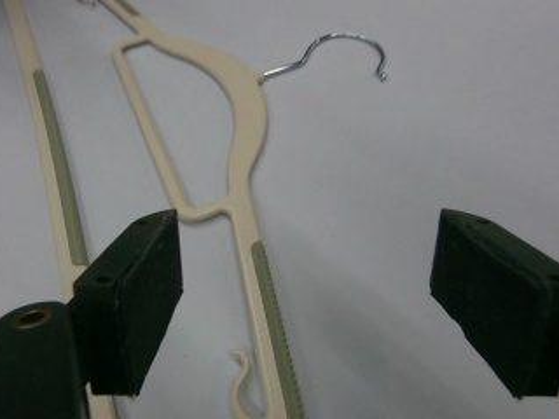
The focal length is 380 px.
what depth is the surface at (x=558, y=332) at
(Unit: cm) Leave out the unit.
6.7
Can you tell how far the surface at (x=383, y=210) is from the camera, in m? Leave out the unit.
0.176
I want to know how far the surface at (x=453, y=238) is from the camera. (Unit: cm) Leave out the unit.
9.1
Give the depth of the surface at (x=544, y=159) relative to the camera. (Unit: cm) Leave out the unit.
18.7
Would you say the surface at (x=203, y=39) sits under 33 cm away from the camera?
Yes.
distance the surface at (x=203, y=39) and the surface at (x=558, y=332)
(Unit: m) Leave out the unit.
0.250
